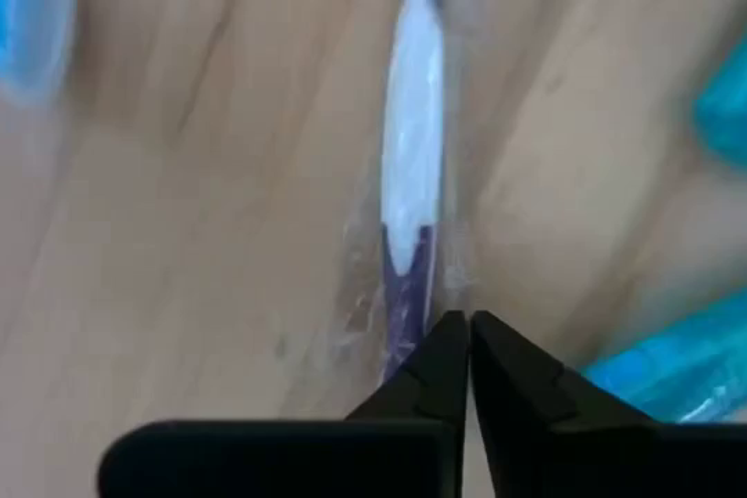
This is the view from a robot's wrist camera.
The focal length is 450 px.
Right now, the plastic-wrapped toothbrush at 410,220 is 3cm from the gripper tips.
